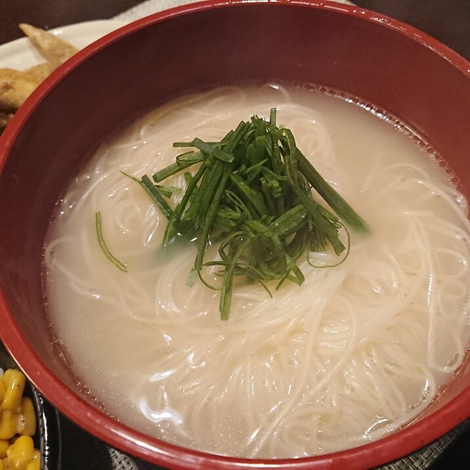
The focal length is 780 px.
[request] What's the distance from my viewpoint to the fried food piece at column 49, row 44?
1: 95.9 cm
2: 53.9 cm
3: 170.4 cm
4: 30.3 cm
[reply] 4
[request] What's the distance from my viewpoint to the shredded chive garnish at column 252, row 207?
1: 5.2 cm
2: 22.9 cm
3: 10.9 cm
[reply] 2
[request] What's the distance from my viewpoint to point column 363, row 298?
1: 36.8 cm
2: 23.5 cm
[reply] 2
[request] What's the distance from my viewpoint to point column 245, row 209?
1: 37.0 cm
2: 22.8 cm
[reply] 2
